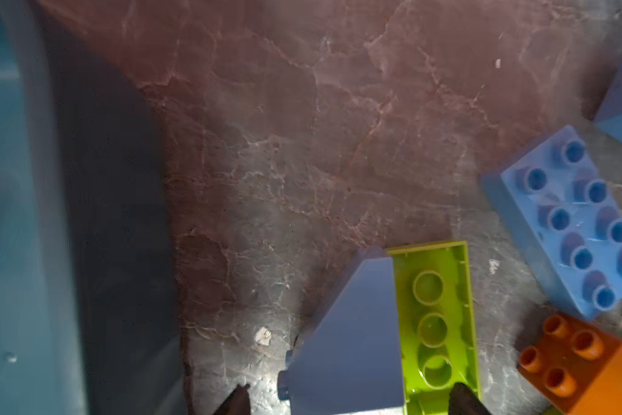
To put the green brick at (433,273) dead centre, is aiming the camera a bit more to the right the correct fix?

yes

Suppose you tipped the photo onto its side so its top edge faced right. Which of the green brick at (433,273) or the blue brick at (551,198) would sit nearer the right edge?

the blue brick

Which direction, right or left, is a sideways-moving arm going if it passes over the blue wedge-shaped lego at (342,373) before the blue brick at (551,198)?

right

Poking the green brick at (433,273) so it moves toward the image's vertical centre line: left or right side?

right

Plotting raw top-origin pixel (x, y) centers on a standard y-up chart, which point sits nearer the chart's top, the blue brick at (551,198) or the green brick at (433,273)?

the green brick

